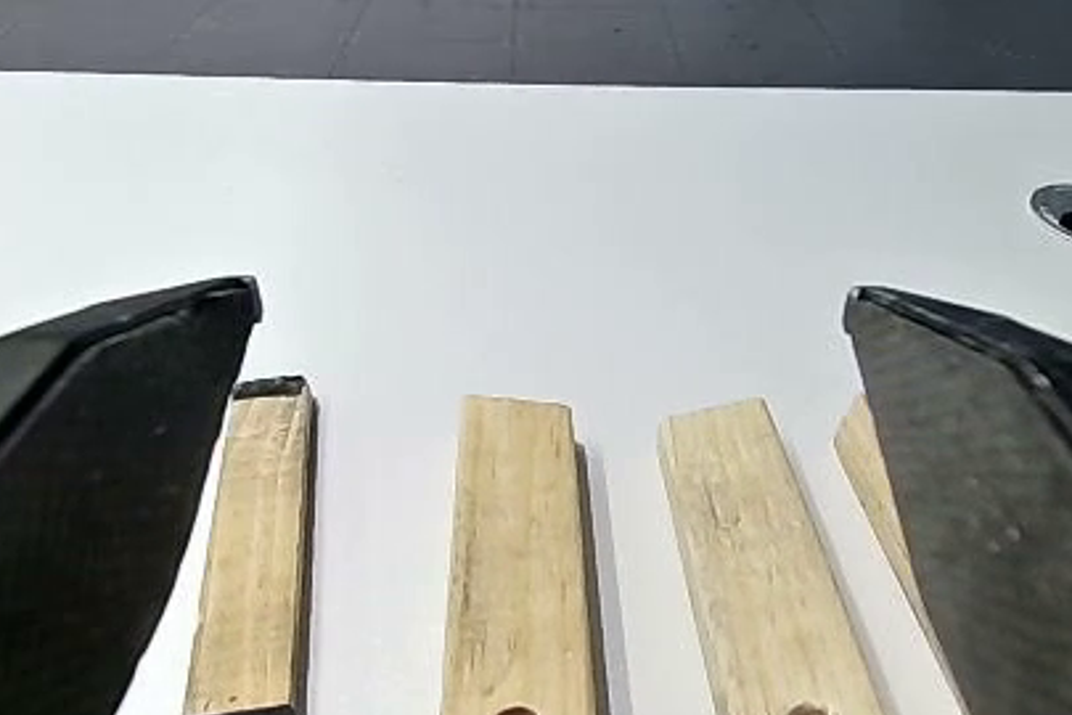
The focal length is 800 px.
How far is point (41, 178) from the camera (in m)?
0.38
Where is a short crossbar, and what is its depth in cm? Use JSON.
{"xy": [247, 607], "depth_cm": 20.3}
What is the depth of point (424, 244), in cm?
34.7
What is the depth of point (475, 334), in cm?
30.4
